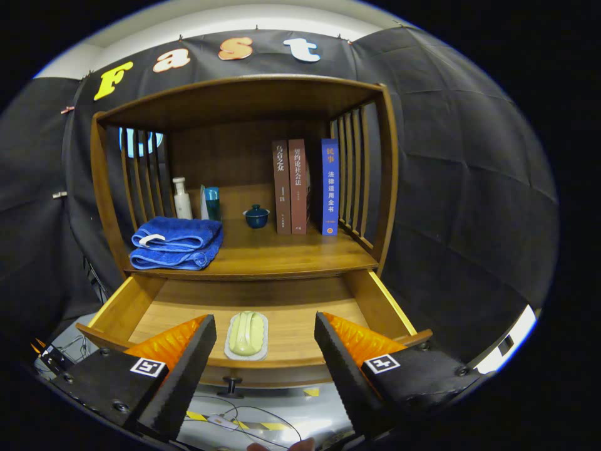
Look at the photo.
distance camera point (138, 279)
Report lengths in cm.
roughly 32.6 cm
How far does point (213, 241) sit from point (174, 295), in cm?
roughly 19.2 cm
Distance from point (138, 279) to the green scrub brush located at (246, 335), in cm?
roughly 27.6 cm
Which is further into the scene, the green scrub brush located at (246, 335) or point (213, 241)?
point (213, 241)
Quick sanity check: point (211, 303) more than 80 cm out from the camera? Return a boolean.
false
